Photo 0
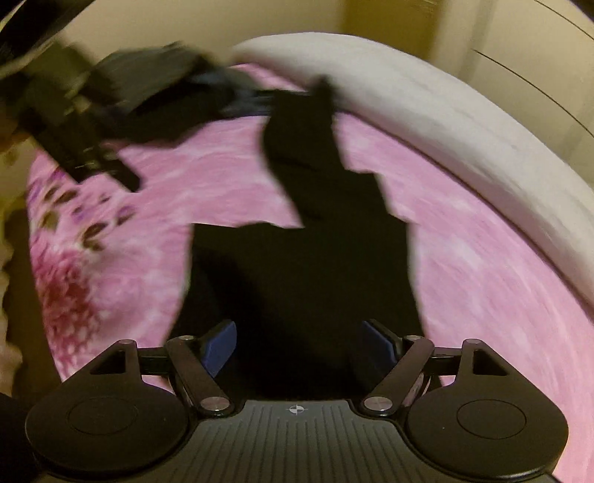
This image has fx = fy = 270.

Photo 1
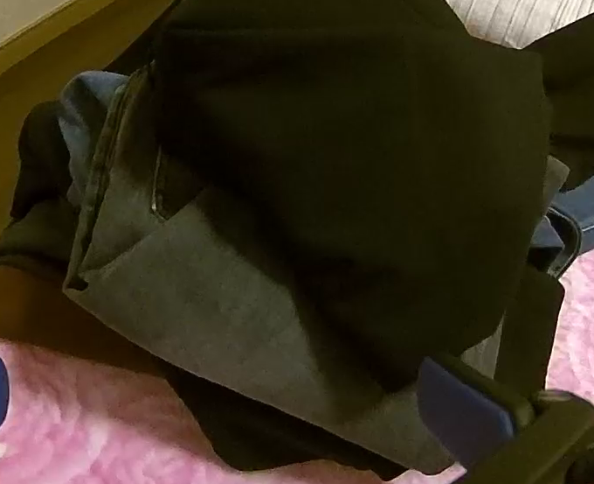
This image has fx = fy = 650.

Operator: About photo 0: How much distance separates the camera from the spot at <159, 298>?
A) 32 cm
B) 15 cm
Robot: A
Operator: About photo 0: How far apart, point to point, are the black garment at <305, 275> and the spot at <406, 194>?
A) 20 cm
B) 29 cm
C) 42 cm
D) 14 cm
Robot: B
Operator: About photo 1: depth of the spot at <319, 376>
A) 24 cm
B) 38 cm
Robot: B
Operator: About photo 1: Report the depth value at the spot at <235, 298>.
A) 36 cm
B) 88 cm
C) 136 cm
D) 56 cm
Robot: A
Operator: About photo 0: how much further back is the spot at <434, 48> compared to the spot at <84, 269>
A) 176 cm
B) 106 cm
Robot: B
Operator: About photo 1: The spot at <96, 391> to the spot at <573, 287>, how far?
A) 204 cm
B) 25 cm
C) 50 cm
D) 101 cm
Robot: C
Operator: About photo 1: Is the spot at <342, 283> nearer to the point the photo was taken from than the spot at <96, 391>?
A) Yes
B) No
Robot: A
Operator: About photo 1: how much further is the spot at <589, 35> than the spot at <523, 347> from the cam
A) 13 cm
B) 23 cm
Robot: B
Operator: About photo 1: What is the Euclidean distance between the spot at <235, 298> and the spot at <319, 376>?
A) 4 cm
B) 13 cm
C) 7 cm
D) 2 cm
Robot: C
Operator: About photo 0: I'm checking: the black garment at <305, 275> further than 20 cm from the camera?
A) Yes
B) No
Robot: A
